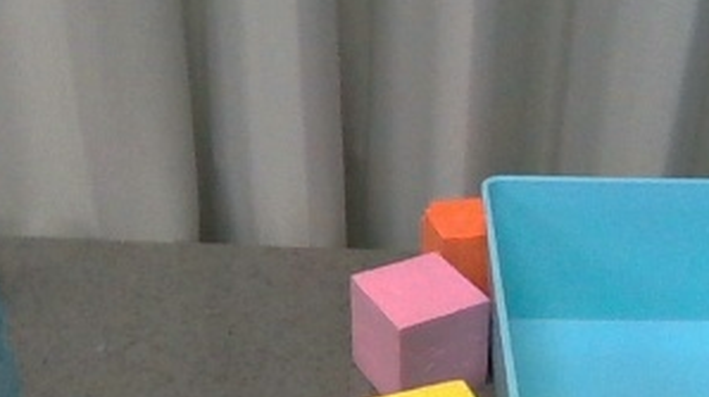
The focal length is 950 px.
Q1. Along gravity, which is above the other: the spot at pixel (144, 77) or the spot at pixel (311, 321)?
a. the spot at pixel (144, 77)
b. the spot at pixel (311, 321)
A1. a

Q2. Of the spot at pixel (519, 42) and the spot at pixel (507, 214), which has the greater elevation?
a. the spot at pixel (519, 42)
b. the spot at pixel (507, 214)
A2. a

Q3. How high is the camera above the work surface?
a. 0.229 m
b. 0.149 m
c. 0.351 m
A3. c

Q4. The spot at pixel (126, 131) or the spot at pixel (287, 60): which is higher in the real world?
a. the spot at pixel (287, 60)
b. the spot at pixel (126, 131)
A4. a

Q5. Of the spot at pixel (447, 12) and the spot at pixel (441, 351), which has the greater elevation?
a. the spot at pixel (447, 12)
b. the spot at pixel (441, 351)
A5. a

